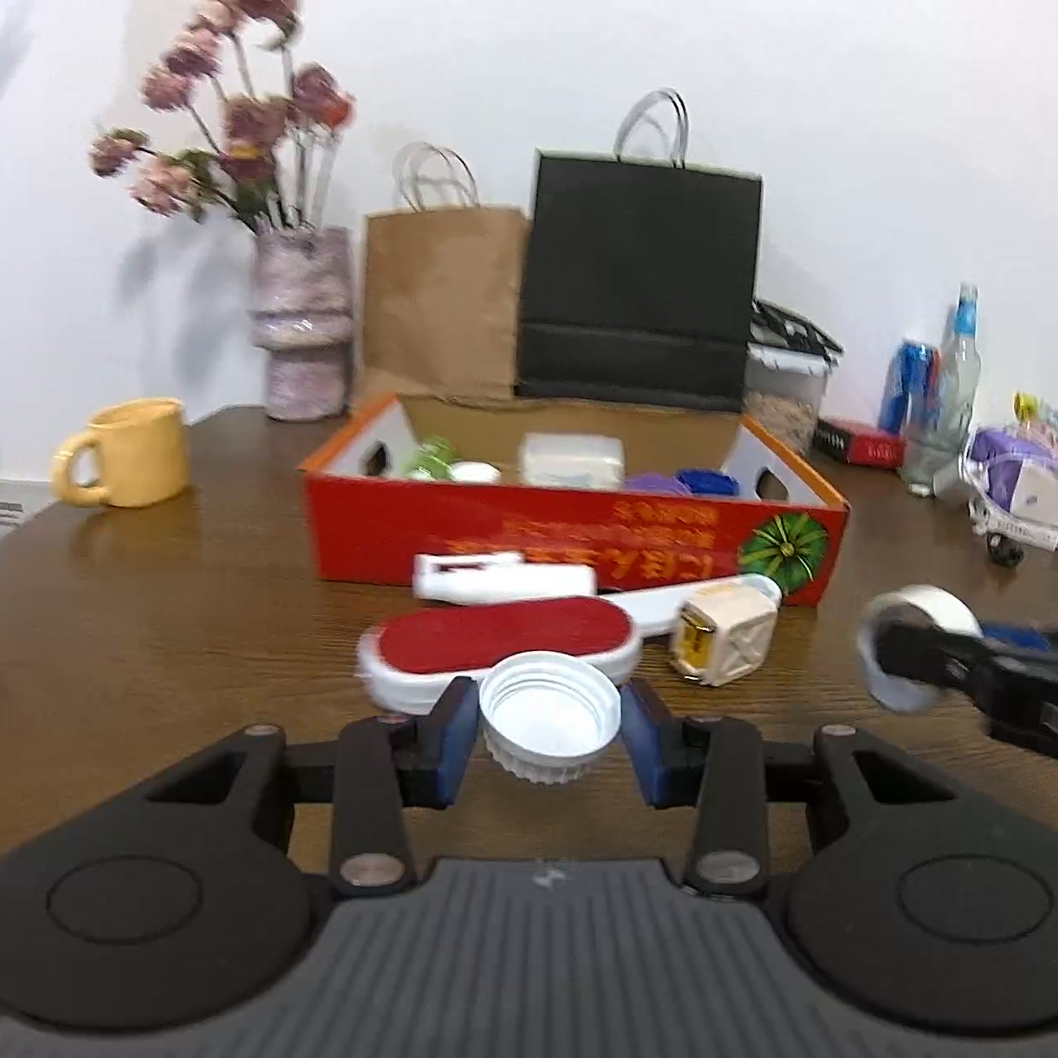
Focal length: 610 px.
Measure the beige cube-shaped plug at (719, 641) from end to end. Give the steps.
Actual span ≈ 5.7 cm
Edge pixels: (707, 685), (738, 578)
Span in the image = √((738 − 707)² + (685 − 578)²) = 111 px
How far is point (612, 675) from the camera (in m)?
0.272
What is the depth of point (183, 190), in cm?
49.8
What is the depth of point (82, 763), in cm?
19.9
